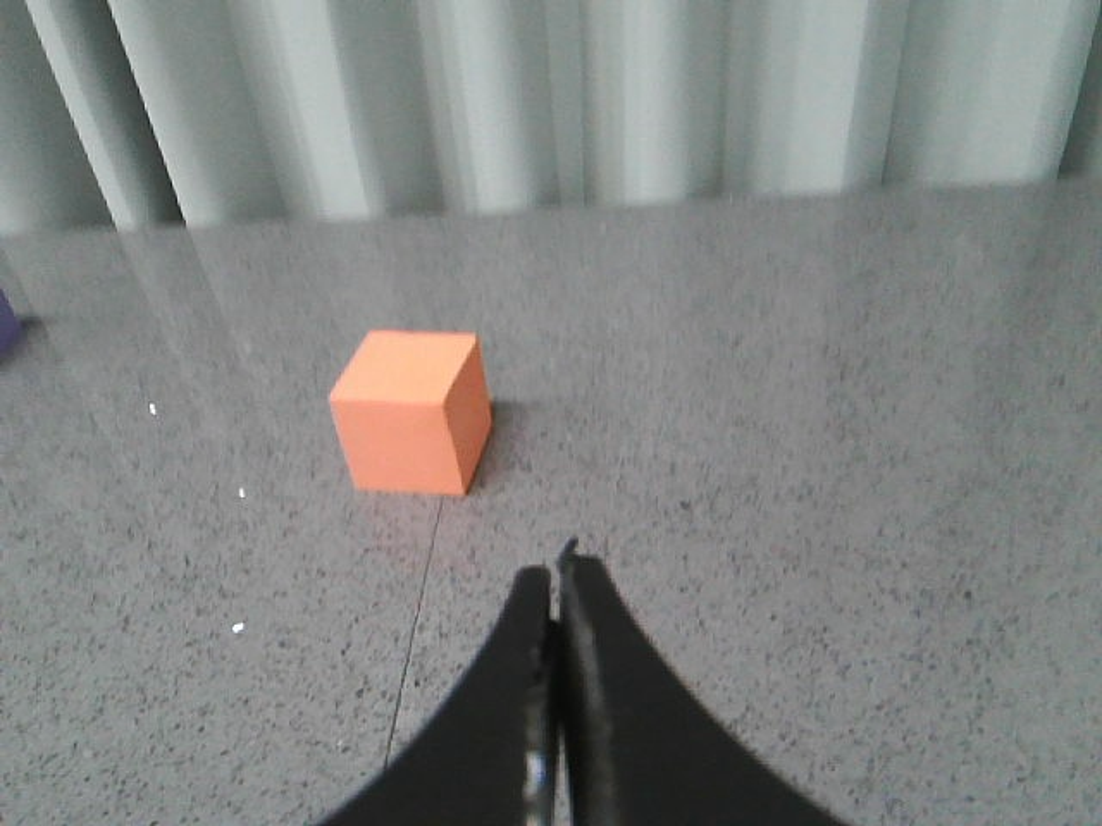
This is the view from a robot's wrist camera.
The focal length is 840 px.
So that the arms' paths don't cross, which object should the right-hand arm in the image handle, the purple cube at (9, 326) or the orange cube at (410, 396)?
The orange cube.
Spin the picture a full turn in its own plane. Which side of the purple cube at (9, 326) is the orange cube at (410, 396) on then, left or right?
Right.
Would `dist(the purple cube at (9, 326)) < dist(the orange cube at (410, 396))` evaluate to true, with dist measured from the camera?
No.
